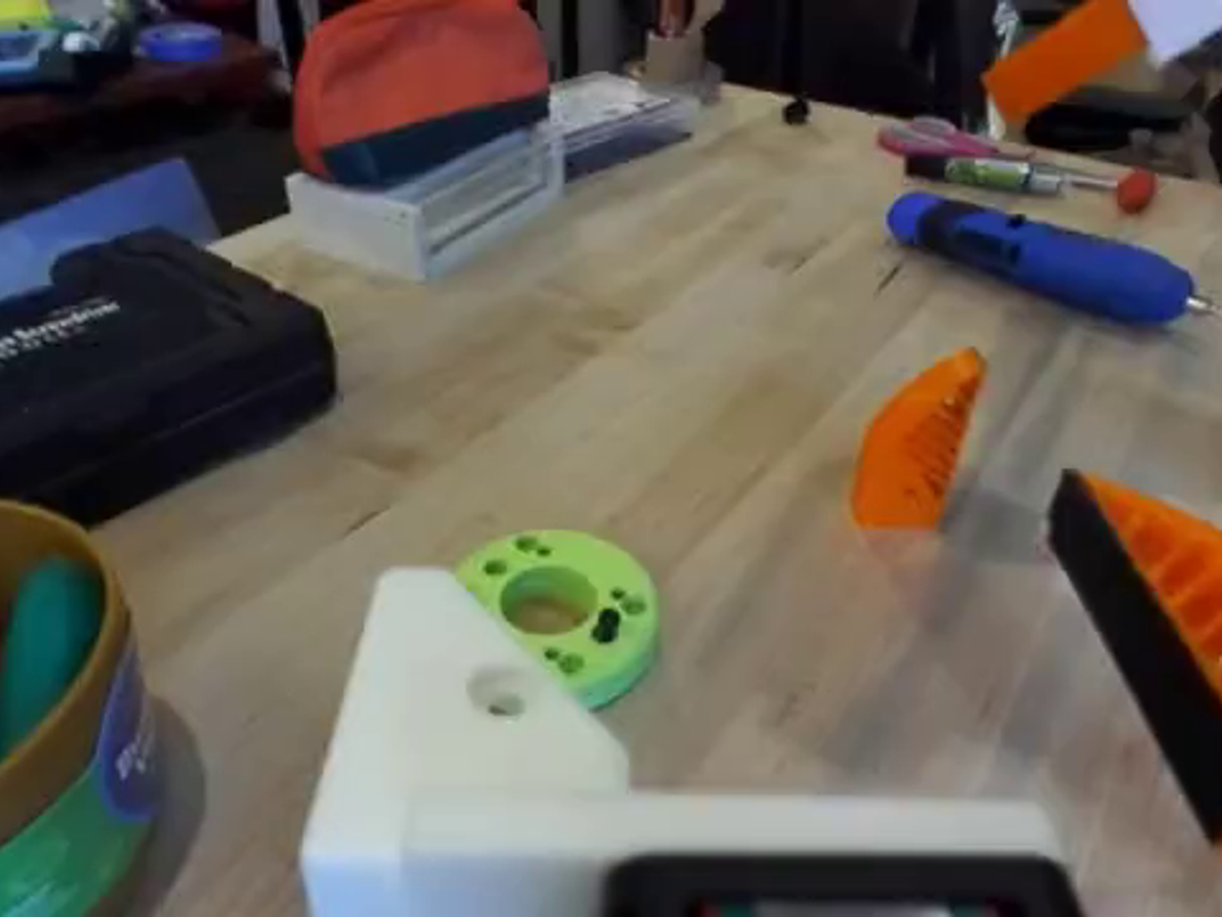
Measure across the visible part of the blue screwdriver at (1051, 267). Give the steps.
Actual size ≈ 4.2 cm
Edge pixels: (1044, 294), (1061, 230)
Apparent size = sqrt((1061 - 1044)^2 + (294 - 230)^2) = 66 px
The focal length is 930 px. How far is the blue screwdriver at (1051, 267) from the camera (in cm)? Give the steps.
Depth = focal length * actual size / apparent size = 930 * 4.2 / 66 = 59.2 cm
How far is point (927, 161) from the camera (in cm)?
79.8
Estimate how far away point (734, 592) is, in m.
0.403
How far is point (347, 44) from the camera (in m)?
0.578
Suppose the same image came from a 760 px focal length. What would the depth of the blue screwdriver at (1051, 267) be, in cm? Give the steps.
Depth = focal length * actual size / apparent size = 760 * 4.2 / 66 = 48.4 cm
